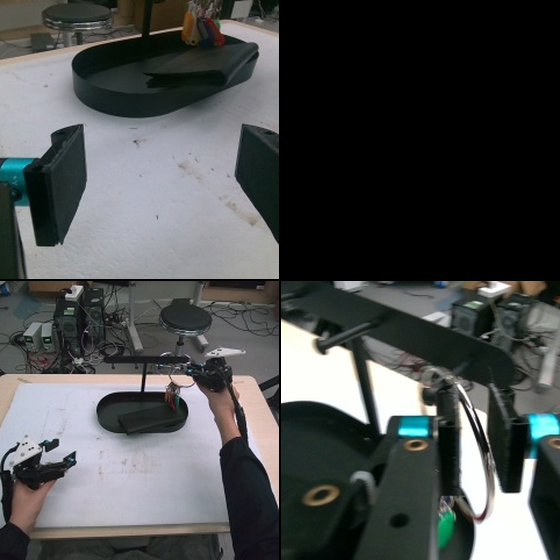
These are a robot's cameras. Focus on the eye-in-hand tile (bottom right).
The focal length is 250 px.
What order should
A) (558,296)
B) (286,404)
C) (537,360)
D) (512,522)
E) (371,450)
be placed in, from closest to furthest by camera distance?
1. (512,522)
2. (371,450)
3. (286,404)
4. (537,360)
5. (558,296)

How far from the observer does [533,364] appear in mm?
1638

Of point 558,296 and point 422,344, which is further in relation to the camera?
point 558,296

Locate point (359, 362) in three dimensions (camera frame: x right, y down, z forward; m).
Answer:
(-0.048, -0.046, 0.209)

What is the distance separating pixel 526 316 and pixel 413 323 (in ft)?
5.411

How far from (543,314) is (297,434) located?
2338 millimetres

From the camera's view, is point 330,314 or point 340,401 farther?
point 340,401

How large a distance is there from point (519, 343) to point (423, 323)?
175.7 cm

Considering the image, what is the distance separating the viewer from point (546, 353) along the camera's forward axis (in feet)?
5.129

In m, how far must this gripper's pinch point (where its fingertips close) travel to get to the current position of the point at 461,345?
0.051

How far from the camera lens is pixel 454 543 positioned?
9.05 inches

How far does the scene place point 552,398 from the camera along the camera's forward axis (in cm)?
139.0

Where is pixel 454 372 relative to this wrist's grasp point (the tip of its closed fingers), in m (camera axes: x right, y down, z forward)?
(-0.005, -0.032, 0.023)

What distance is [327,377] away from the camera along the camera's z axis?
422mm

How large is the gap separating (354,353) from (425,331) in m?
0.082

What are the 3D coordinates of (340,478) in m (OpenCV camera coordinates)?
(-0.085, 0.063, 0.289)

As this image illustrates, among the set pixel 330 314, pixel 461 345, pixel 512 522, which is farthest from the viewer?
pixel 512 522

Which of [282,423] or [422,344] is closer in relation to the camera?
[422,344]

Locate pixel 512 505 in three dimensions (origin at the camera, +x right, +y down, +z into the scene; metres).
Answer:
(0.099, 0.091, 0.259)

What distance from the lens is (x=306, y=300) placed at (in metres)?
0.187

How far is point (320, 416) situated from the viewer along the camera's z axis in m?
0.347

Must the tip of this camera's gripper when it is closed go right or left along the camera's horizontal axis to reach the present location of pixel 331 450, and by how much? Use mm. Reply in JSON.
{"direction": "left", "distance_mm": 127}

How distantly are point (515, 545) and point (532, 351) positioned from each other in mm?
1790

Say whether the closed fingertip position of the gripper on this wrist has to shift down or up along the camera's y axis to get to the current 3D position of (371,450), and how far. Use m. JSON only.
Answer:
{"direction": "down", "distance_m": 0.029}

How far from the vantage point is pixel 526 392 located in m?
1.428

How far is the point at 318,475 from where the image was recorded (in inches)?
11.50

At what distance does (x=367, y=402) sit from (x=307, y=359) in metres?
0.280
